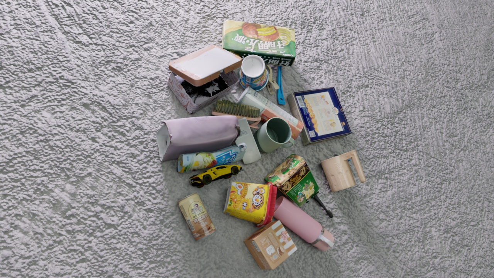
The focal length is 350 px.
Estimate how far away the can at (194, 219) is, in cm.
92.1
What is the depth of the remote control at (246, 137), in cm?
103.2
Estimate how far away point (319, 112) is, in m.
1.177
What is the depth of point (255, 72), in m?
1.042
